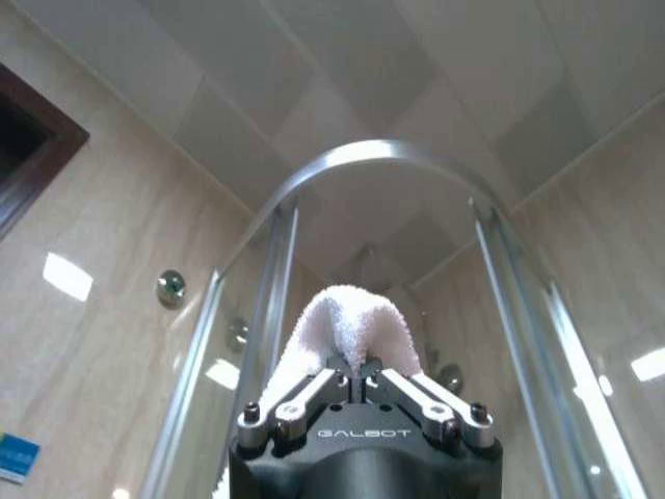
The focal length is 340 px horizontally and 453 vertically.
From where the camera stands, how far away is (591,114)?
1244mm

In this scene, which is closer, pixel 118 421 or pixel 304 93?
pixel 118 421

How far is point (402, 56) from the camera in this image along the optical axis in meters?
1.17

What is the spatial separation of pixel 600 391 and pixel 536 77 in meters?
0.80

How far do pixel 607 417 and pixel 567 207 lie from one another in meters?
0.63

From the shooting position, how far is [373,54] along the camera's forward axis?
46.15 inches

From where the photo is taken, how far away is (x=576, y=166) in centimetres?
134.2

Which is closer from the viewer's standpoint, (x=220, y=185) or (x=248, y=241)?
(x=248, y=241)

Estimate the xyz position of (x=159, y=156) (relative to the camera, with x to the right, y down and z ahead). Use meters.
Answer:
(-0.698, -0.293, 1.331)

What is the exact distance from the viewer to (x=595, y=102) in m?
1.22

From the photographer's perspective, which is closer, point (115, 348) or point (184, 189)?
point (115, 348)

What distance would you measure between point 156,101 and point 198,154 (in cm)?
21.0

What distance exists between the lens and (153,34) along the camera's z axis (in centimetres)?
117.7

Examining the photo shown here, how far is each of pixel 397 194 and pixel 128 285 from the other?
1033 mm

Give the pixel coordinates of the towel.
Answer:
(348, 312)

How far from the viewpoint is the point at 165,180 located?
1.31 metres

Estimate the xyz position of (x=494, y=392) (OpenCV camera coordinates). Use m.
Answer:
(0.566, 0.368, 1.203)

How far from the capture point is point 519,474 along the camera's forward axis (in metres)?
1.04
